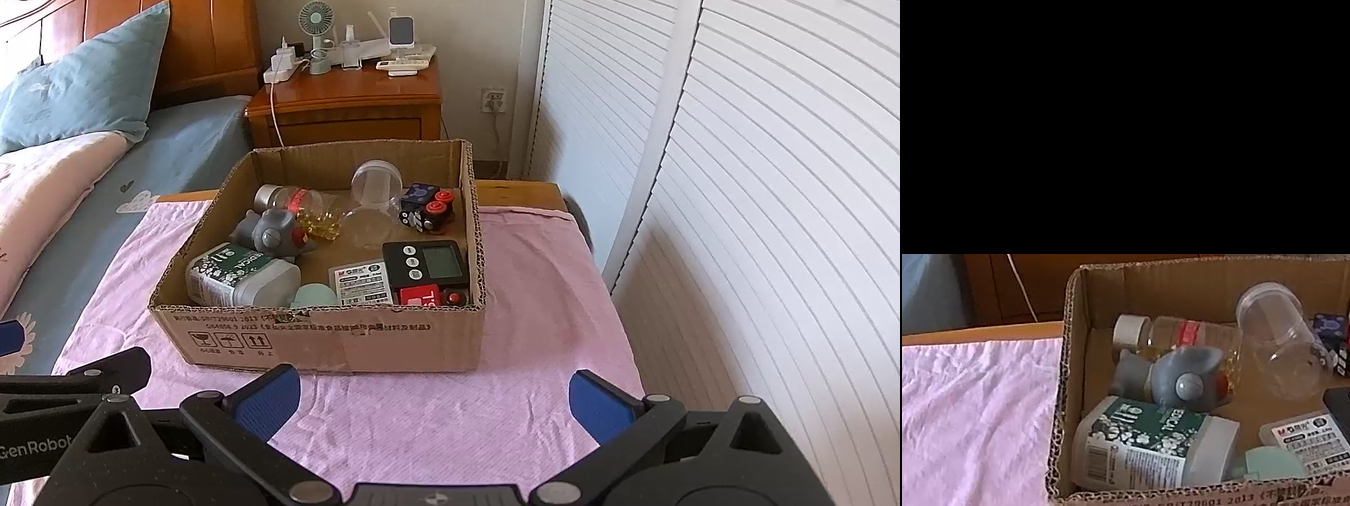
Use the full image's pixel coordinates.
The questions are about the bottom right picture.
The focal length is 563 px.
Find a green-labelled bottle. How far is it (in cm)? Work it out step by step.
Position in the image: (1151, 444)
Edge pixels: (1075, 441), (1234, 455)
Span in pixels = sqrt((1234 - 1075)**2 + (455 - 441)**2) = 160 px
Real span ~ 8.5 cm
Distance = focal length * real span / span in pixels = 563 * 8.5 / 160 = 29.9 cm
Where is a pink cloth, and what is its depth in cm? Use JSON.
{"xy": [963, 455], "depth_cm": 39.4}
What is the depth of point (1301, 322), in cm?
38.1
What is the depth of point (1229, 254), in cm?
140.8
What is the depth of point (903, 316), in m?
0.737
